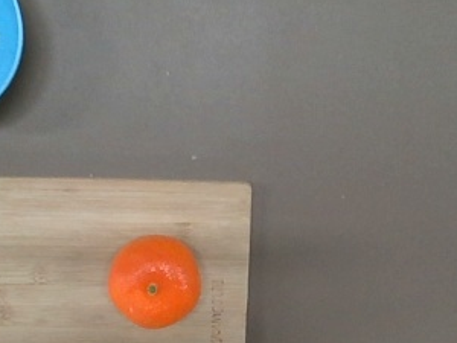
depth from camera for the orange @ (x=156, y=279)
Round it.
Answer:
45 centimeters
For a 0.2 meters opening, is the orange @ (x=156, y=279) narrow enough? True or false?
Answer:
True
